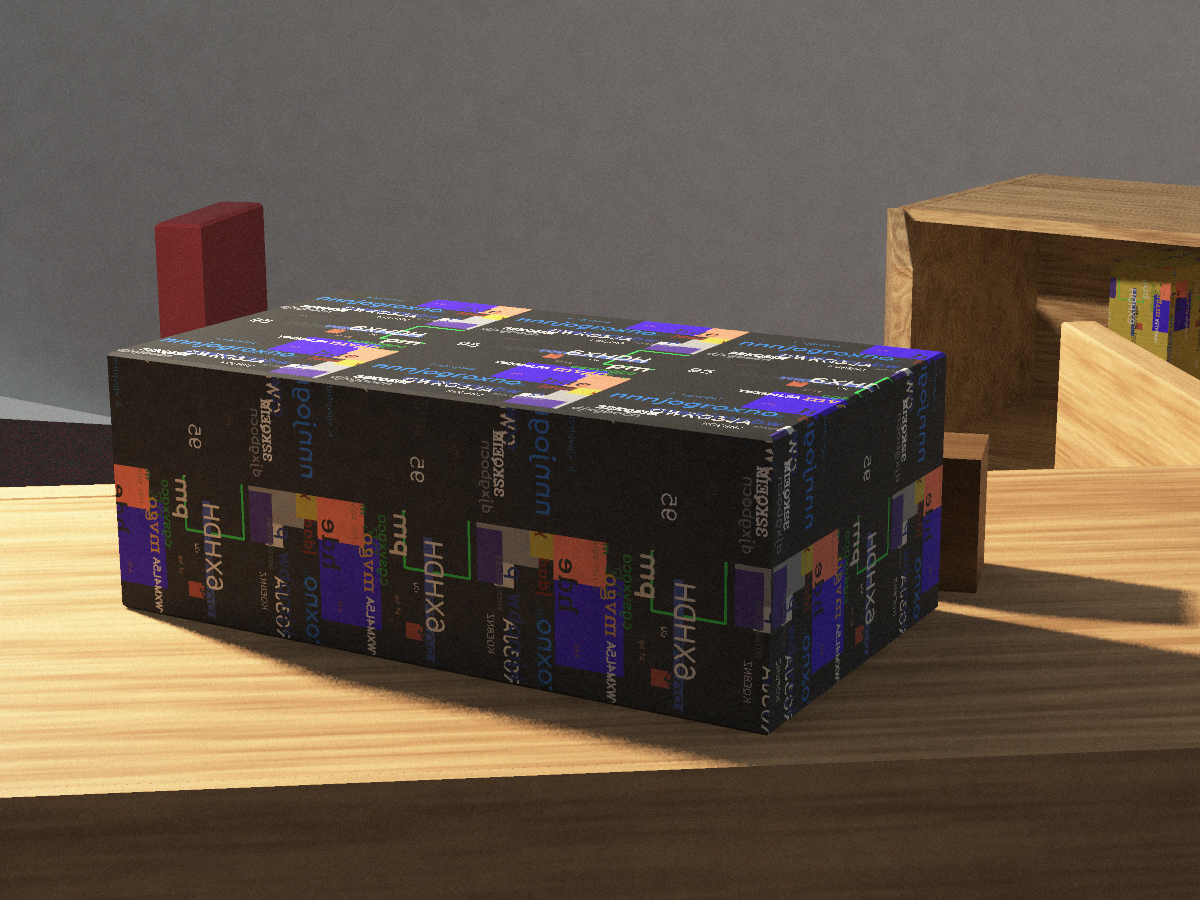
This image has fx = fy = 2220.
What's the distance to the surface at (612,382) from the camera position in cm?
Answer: 47.7
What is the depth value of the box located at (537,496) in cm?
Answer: 45.9
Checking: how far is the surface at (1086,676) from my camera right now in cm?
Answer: 47.7
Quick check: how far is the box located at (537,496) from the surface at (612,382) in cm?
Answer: 3.4
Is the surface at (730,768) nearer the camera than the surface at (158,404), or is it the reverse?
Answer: surface at (730,768)
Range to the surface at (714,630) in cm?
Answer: 44.5
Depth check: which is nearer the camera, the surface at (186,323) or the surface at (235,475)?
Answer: surface at (235,475)
